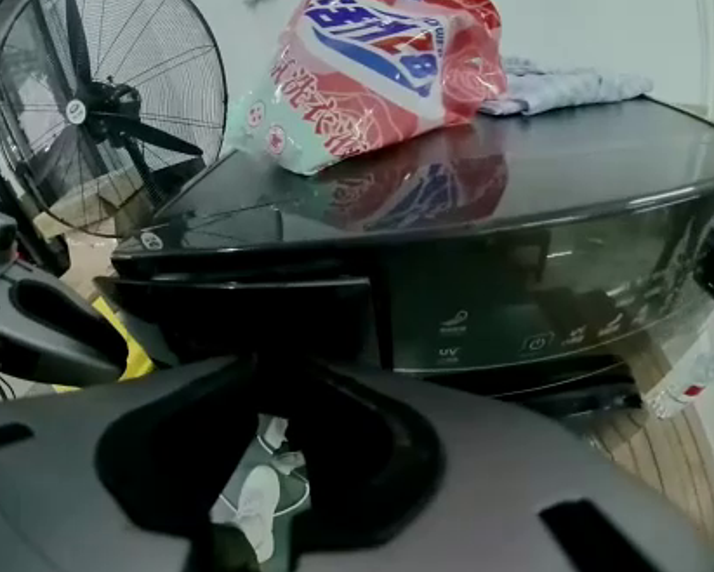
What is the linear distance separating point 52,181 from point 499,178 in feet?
3.615

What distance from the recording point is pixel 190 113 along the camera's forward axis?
46.4 centimetres

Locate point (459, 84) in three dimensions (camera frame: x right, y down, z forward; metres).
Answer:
(0.105, -0.173, 0.199)

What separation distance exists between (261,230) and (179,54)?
0.648 meters

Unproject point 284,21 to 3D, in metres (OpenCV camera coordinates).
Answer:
(-0.157, -0.748, 0.498)

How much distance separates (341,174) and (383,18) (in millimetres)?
147

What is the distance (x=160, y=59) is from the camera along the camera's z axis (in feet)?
1.170

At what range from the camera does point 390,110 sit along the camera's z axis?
0.557ft

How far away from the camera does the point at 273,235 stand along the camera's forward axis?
127mm

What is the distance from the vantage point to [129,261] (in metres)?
0.132

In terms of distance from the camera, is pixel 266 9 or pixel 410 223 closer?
pixel 410 223

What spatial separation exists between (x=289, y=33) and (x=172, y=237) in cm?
19.9

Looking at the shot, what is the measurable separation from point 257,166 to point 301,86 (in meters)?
0.101

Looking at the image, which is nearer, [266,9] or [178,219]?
[178,219]

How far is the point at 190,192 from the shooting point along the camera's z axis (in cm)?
20.0

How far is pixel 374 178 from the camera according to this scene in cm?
16.1

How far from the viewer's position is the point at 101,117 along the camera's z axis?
14.19 inches

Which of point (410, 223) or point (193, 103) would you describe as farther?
point (193, 103)

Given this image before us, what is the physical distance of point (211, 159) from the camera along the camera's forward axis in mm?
547

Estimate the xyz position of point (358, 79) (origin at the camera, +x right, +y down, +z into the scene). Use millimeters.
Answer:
(10, -145, 155)

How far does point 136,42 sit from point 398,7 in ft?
2.207

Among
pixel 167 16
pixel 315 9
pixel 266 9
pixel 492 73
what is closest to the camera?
pixel 315 9

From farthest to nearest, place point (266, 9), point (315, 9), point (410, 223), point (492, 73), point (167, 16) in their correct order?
point (266, 9) > point (167, 16) > point (492, 73) > point (315, 9) > point (410, 223)
